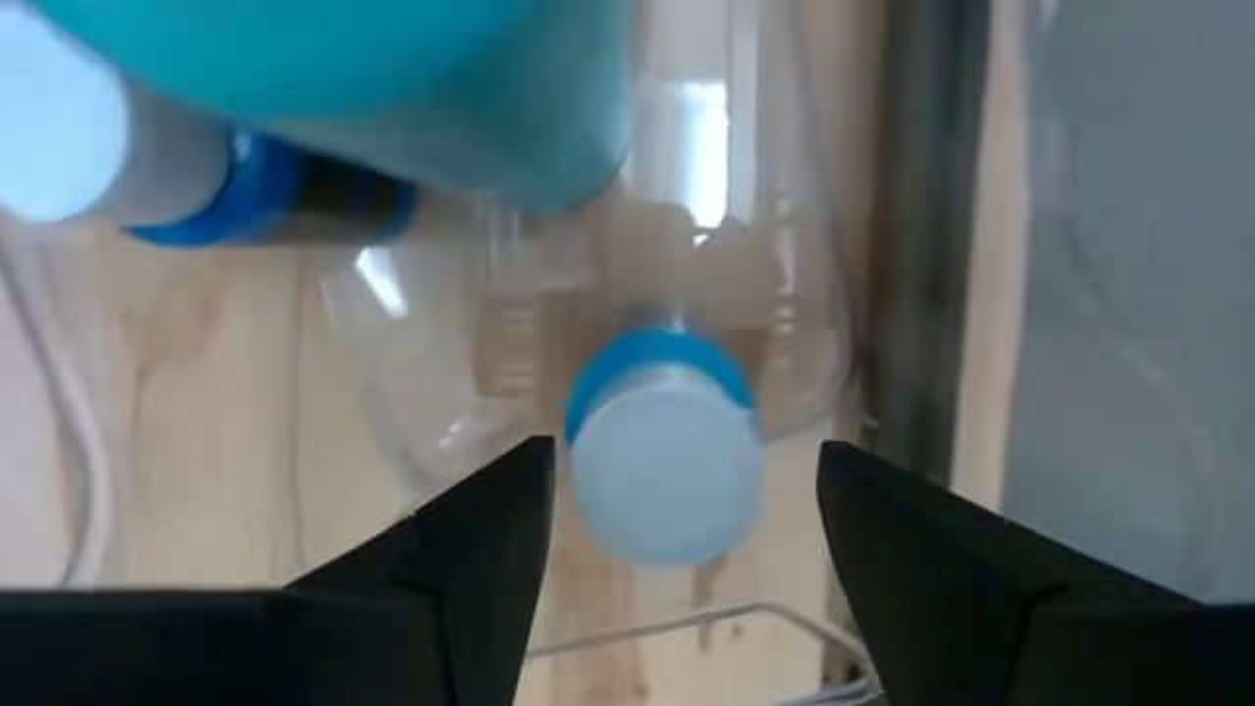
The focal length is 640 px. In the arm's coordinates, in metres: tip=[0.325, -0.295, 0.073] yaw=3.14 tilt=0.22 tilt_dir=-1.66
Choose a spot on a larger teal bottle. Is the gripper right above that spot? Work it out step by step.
Larger teal bottle: at (255, 55)
Spot straight below the gripper: (687, 466)
Error right in the picture ≈ -0.039 m
Error up in the picture ≈ 0.049 m
Picture right, in the arm's axes = (cos(yaw), sin(yaw)) = (cos(3.14), sin(3.14)) = (-1.000, 0.002)
Picture up, in the arm's axes = (-sin(yaw), cos(yaw)) = (-0.002, -1.000)
Move = error right × picture right + error up × picture up = -0.039 × (-1.000, 0.002) + 0.049 × (-0.002, -1.000) = (0.039, -0.049) m
Target = tip + move = (0.325, -0.295) + (0.039, -0.049) = (0.364, -0.344) m
Distance to move = √(0.039² + (-0.049)²) = 0.063 m
Lined up (within 0.02 m)? 0.063 ≥ 0.02, so no
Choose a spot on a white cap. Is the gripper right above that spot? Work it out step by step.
White cap: at (114, 155)
Spot straight below the gripper: (687, 466)
Error right in the picture ≈ -0.076 m
Error up in the picture ≈ 0.048 m
Picture right, in the arm's axes = (cos(yaw), sin(yaw)) = (cos(3.14), sin(3.14)) = (-1.000, 0.002)
Picture up, in the arm's axes = (-sin(yaw), cos(yaw)) = (-0.002, -1.000)
Move = error right × picture right + error up × picture up = -0.076 × (-1.000, 0.002) + 0.048 × (-0.002, -1.000) = (0.076, -0.048) m
Target = tip + move = (0.325, -0.295) + (0.076, -0.048) = (0.401, -0.343) m
Distance to move = √(0.076² + (-0.048)²) = 0.090 m
Lined up (within 0.02 m)? 0.090 ≥ 0.02, so no
